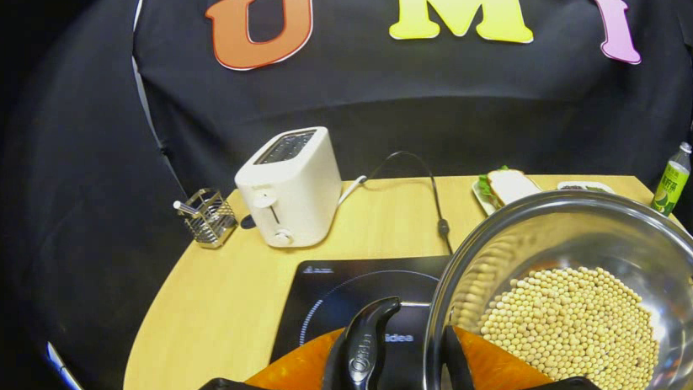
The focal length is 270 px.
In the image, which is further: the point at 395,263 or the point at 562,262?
the point at 395,263

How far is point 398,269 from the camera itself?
1.035ft

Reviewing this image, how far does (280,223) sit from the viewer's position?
0.410m

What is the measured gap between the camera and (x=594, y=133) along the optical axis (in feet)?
1.608

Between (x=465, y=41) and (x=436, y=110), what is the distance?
0.208 m

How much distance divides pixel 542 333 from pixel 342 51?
0.650 m

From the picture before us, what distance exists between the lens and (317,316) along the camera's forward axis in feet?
0.895

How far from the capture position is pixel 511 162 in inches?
23.86

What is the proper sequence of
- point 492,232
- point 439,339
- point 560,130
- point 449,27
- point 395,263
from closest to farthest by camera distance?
point 439,339 < point 492,232 < point 395,263 < point 449,27 < point 560,130

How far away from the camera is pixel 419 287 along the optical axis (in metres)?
0.283

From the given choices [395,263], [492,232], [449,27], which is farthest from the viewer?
[449,27]

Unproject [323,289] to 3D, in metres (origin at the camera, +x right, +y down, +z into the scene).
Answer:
(-0.031, 0.127, 0.307)

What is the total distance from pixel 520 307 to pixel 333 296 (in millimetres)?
205

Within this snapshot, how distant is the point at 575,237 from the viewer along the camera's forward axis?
168mm

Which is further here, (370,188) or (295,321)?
(370,188)

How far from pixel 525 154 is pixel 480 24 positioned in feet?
1.322

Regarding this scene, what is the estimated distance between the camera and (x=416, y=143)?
0.622 metres

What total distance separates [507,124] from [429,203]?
321 mm

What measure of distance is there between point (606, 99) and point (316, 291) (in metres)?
0.852

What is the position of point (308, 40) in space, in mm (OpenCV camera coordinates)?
(-109, -402, 522)

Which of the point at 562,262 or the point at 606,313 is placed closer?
the point at 606,313

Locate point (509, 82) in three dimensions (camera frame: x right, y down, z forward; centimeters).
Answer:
(36.2, -31.5, 50.1)

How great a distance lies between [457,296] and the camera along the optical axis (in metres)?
0.143
